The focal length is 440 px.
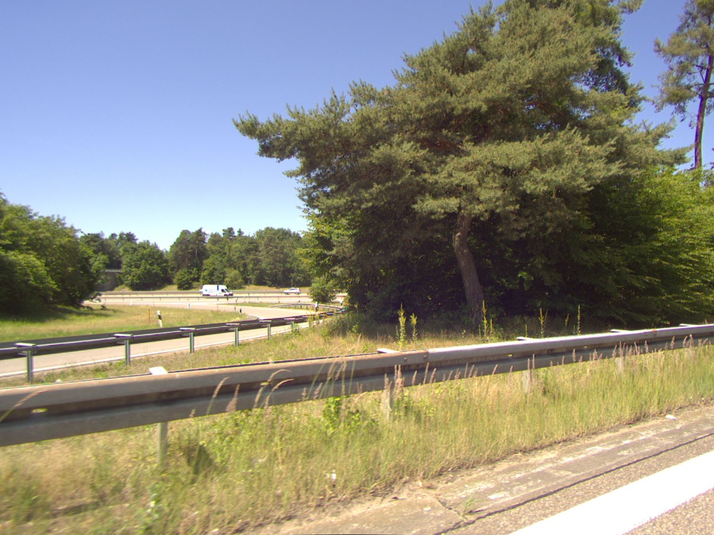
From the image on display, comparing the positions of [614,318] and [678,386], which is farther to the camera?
[614,318]

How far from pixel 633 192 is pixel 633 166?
2.91 m

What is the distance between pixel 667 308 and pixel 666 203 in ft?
10.8

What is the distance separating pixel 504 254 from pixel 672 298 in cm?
570

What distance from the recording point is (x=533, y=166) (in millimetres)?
8985

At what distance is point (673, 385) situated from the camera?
515 centimetres

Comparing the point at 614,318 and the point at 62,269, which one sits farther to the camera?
the point at 62,269

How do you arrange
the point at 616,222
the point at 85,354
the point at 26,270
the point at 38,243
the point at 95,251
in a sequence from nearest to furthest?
the point at 85,354 → the point at 616,222 → the point at 26,270 → the point at 38,243 → the point at 95,251

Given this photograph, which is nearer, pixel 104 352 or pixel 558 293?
pixel 104 352

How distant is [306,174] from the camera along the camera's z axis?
12823mm

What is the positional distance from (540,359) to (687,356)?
146 inches

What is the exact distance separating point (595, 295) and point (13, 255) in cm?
3679

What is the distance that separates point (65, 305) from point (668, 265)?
158 feet

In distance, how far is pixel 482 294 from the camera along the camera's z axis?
12.6m

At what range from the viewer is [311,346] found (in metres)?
9.41

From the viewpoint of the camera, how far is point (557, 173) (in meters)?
8.29

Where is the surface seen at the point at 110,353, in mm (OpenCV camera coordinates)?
(-6567, 2201, 11594)

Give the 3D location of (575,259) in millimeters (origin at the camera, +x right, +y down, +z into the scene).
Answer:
(6283, -231, 12683)

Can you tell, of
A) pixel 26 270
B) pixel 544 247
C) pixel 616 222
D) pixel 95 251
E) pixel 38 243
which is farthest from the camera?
pixel 95 251

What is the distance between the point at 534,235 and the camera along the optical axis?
1290 centimetres

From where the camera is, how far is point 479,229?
13692mm

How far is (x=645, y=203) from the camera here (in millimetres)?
13823

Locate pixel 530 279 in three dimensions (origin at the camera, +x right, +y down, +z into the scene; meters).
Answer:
(5.51, 0.37, 14.00)
